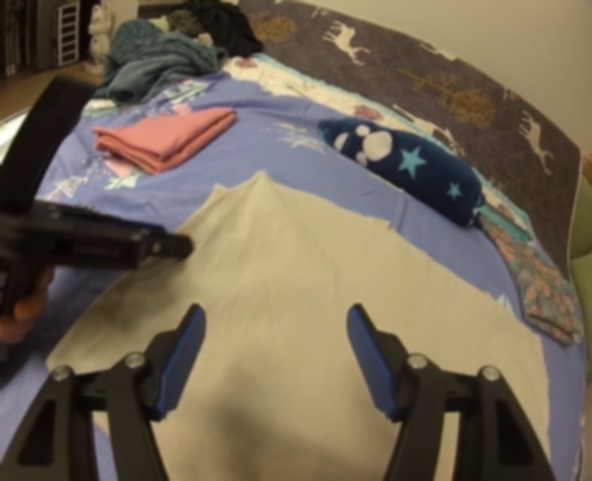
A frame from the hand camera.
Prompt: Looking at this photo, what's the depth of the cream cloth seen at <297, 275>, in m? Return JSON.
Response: {"estimate_m": 0.219}

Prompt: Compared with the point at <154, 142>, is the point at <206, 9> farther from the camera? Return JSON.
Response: {"estimate": true}

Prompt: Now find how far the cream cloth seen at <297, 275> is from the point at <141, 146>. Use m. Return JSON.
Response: {"estimate_m": 0.347}

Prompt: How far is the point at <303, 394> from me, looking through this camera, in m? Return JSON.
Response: {"estimate_m": 0.156}

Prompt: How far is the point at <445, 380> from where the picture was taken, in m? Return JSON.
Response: {"estimate_m": 0.066}

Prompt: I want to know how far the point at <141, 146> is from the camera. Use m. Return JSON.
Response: {"estimate_m": 0.371}

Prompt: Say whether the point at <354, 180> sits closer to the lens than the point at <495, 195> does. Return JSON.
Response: {"estimate": true}

